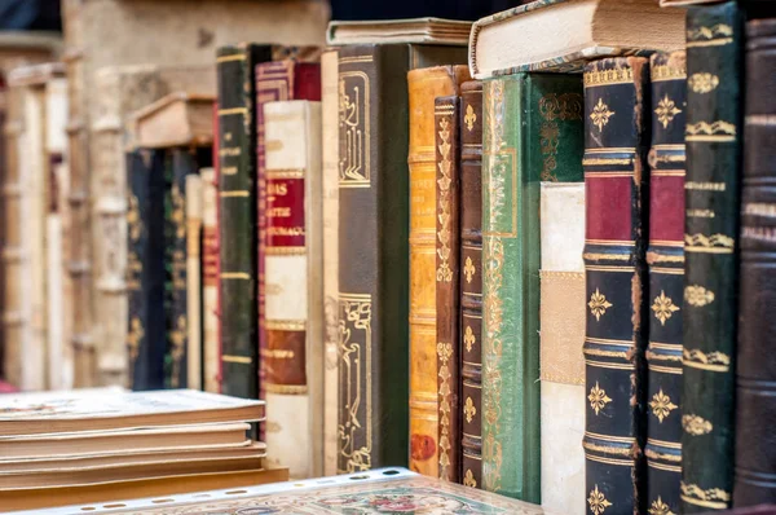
What's the distance to the burgundy book at column 274, row 91 from the camera position? (Unit: centimetres)
roughly 118.3 cm
Using depth, how far is the leather book cover at column 514, row 260 from the burgundy book at column 274, row 91? (Unit: centimetres)
roughly 23.7 cm
Give the depth of the leather book cover at column 514, row 260 relative to the camera. (Unit: centimetres)
roughly 101.3 cm
How far off is the book lying flat at column 398, row 31 from whoever took this picture? (Unit: centimetres)
roughly 111.5 cm
How much distance separates the camera from the tan leather book at column 329, row 252? (Unit: centimetres)
roughly 114.8 cm
